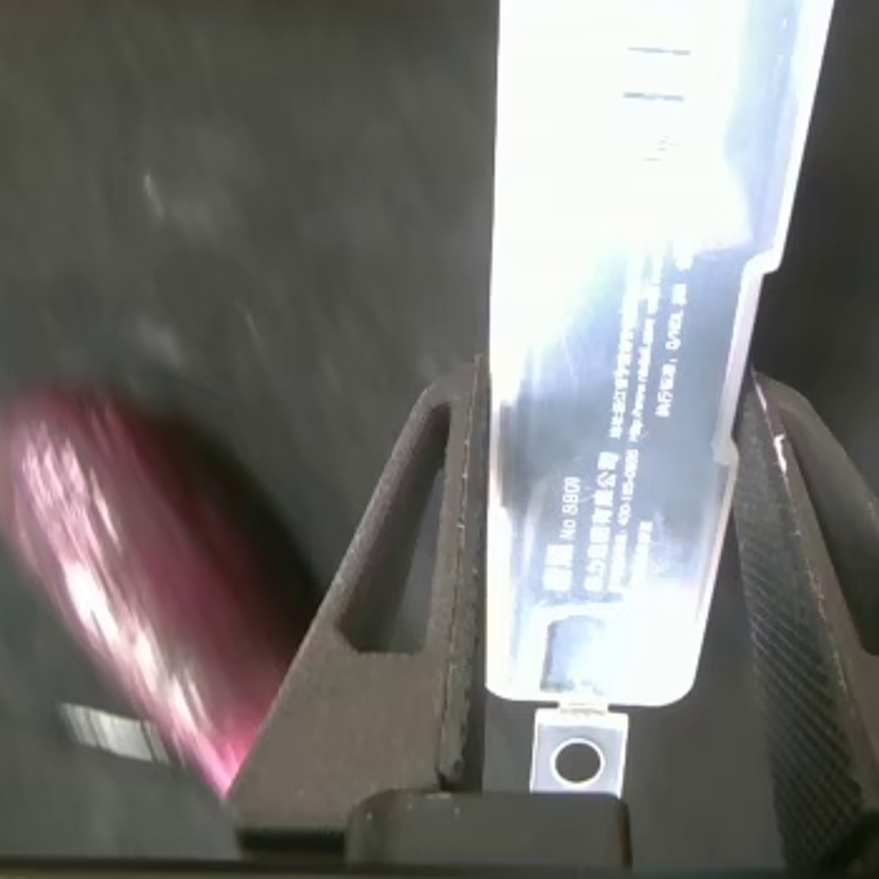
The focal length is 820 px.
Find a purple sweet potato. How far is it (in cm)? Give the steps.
Location: (119, 531)
Edges: (74, 630), (227, 516)
Span in the image = √((227 − 74)² + (630 − 516)²) = 191 px
Real span ≈ 4.4 cm
Depth = focal length × real span ÷ span in the image = 820 × 4.4 ÷ 191 = 18.9 cm
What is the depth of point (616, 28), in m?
0.097
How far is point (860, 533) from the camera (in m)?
0.093
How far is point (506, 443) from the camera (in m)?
0.119
